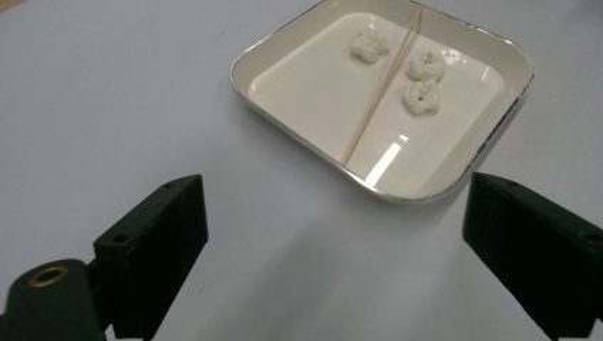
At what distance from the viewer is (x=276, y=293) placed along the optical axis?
0.141m

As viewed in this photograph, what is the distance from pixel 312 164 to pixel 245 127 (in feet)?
0.165

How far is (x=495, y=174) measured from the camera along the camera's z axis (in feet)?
0.558

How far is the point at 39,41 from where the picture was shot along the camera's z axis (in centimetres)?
24.8

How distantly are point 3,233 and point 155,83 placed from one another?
12.3 centimetres

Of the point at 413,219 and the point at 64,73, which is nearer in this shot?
the point at 413,219

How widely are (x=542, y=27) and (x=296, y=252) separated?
25.8 cm

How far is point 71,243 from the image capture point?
0.156 m

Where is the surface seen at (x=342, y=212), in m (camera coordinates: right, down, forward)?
(0.021, 0.022, 0.161)

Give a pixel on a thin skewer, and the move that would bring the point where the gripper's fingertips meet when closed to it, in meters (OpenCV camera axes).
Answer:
[377,97], offset (0.040, -0.055, 0.087)

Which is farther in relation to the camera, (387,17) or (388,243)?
(387,17)

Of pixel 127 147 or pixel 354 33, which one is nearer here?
pixel 127 147

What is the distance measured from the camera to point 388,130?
0.610 ft

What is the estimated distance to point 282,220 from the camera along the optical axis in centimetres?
15.9

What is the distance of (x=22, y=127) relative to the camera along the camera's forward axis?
0.654 feet

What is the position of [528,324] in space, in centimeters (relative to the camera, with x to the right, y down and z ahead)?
(9.7, 6.6, 13.1)

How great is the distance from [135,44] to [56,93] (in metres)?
0.067

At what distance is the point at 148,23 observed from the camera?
25.7 cm
